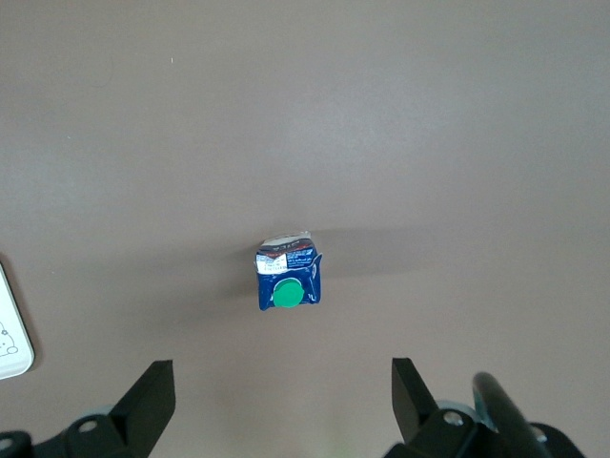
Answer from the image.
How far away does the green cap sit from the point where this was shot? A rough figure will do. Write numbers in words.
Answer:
Forty-one centimetres.
